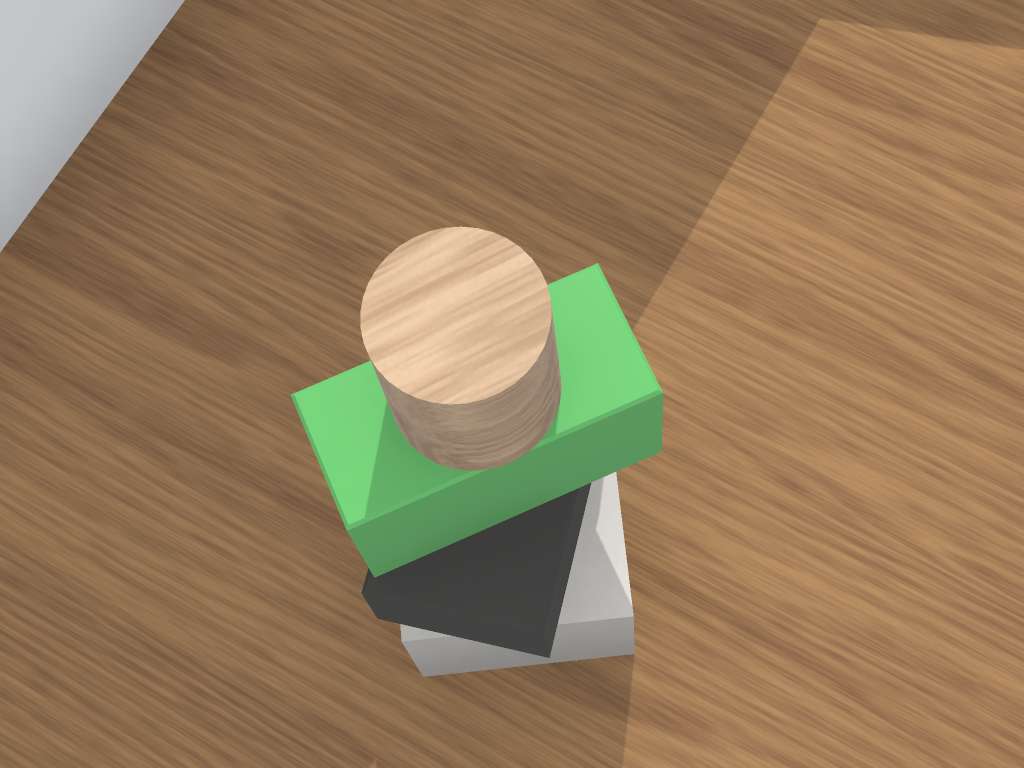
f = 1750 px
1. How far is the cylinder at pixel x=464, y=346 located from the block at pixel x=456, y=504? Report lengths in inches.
Approximately 1.9 in
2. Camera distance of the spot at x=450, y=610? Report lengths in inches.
Approximately 13.3 in
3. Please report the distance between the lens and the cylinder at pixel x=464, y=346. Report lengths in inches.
Approximately 11.1 in
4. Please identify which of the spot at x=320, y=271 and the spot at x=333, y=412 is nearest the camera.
The spot at x=333, y=412
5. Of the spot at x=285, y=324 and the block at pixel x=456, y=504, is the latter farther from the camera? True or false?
False
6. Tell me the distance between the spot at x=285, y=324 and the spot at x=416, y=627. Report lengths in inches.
Approximately 4.0 in
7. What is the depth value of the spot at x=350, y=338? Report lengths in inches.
Approximately 16.8 in
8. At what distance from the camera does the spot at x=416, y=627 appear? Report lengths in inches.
Approximately 14.2 in
